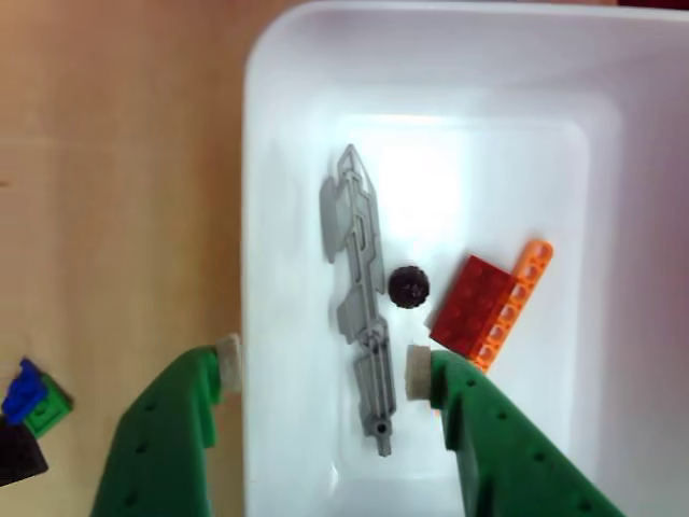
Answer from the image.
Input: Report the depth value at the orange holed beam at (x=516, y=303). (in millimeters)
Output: about 195 millimeters
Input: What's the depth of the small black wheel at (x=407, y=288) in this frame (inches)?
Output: about 7.6 inches
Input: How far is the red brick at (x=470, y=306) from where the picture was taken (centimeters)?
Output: about 19.5 centimeters
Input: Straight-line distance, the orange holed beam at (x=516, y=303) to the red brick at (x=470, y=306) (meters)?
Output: about 0.023 meters
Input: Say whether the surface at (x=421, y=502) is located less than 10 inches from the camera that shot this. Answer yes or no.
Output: yes
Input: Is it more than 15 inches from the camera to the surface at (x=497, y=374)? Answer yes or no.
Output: no
